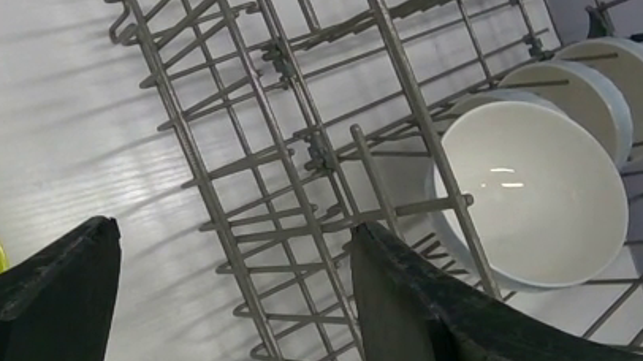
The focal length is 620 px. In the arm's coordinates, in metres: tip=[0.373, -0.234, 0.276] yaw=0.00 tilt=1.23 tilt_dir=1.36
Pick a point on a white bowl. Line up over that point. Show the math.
White bowl: pixel (550, 211)
Where the gripper would land: (30, 295)
Gap right in the image ≈ 0.267 m
Gap up in the image ≈ 0.046 m
Image right, in the arm's axes = (cos(yaw), sin(yaw)) = (cos(0.00), sin(0.00)) = (1.000, 0.000)
Image up, in the arm's axes = (-sin(yaw), cos(yaw)) = (0.000, 1.000)
Move = gap right × image right + gap up × image up = 0.267 × (1.000, 0.000) + 0.046 × (0.000, 1.000) = (0.267, 0.046) m
New position = tip + move = (0.373, -0.234) + (0.267, 0.046) = (0.640, -0.188) m
Distance to move = √(0.267² + 0.046²) = 0.271 m
Lined up before the move (within 0.02 m)? 0.271 ≥ 0.02, so no
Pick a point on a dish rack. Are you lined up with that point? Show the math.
Dish rack: pixel (339, 48)
Where the gripper would land: (30, 295)
Gap right in the image ≈ 0.224 m
Gap up in the image ≈ 0.206 m
Image right, in the arm's axes = (cos(yaw), sin(yaw)) = (cos(0.00), sin(0.00)) = (1.000, 0.000)
Image up, in the arm's axes = (-sin(yaw), cos(yaw)) = (0.000, 1.000)
Move = gap right × image right + gap up × image up = 0.224 × (1.000, 0.000) + 0.206 × (0.000, 1.000) = (0.224, 0.206) m
New position = tip + move = (0.373, -0.234) + (0.224, 0.206) = (0.597, -0.028) m
Distance to move = √(0.224² + 0.206²) = 0.304 m
Lined up (within 0.02 m)? 0.304 ≥ 0.02, so no
